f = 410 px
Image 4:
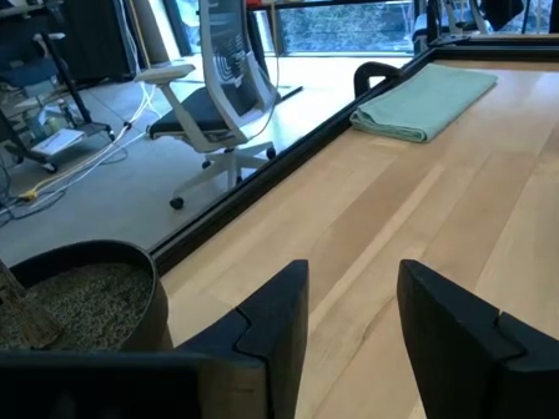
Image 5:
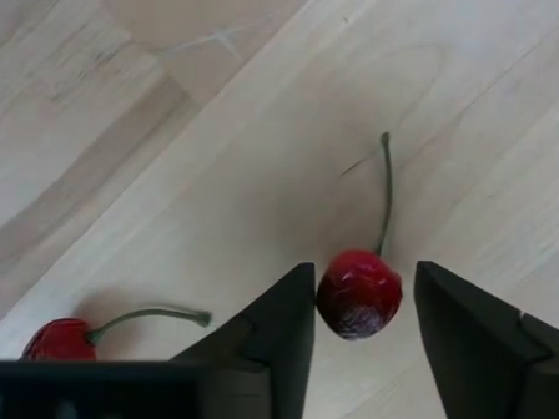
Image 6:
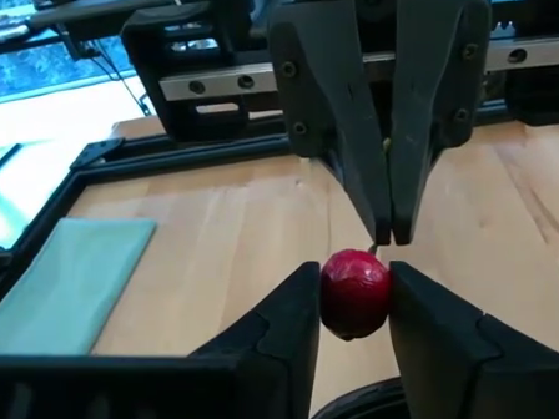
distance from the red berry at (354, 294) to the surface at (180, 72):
0.12 m
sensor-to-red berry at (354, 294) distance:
0.09 m
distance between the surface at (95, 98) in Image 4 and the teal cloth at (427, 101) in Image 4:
4.11 m
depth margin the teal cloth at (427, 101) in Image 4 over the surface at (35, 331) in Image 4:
0.32 m
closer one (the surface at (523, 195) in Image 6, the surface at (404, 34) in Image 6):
the surface at (404, 34) in Image 6
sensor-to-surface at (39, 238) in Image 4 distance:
2.11 m
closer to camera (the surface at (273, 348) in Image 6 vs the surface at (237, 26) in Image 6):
the surface at (273, 348) in Image 6
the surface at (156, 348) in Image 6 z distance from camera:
0.34 m
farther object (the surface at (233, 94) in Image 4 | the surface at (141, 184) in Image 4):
the surface at (141, 184) in Image 4
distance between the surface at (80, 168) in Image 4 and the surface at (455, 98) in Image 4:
2.71 m
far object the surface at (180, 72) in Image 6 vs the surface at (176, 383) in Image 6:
the surface at (180, 72) in Image 6
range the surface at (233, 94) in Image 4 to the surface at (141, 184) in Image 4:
0.93 m
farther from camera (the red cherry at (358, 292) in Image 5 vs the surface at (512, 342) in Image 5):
the red cherry at (358, 292) in Image 5
